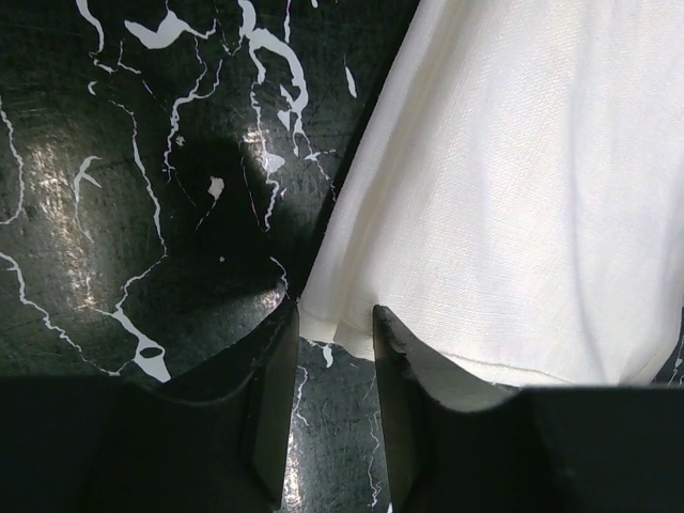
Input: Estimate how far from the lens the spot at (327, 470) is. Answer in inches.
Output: It's about 8.1 in away.
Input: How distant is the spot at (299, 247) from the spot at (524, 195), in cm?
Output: Somewhere around 10.4 cm.
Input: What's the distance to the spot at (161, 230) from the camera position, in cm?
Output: It's about 13.9 cm away.
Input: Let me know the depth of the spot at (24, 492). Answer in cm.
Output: I'd estimate 2.9 cm.
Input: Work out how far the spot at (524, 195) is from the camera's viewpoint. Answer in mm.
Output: I'd say 186 mm.
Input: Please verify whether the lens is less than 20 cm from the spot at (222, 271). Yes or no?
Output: Yes.
